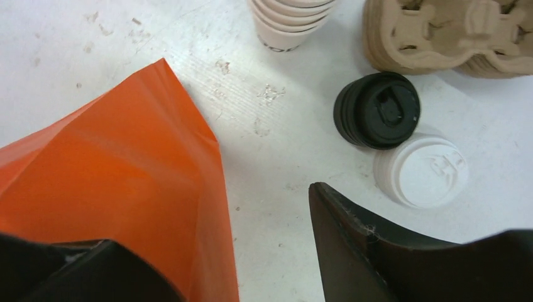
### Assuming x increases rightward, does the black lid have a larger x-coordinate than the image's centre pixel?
yes

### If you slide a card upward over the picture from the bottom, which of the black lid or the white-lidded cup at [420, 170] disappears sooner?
the white-lidded cup

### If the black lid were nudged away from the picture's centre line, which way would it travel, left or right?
right

